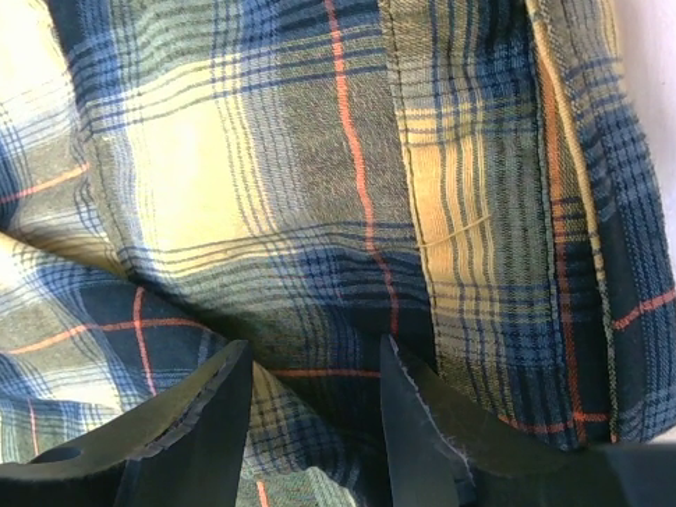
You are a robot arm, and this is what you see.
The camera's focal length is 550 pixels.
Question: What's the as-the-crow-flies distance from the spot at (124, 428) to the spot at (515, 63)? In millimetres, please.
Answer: 100

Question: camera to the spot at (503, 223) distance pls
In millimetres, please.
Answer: 120

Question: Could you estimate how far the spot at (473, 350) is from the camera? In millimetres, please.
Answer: 130

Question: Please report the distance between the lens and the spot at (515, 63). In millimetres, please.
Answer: 114

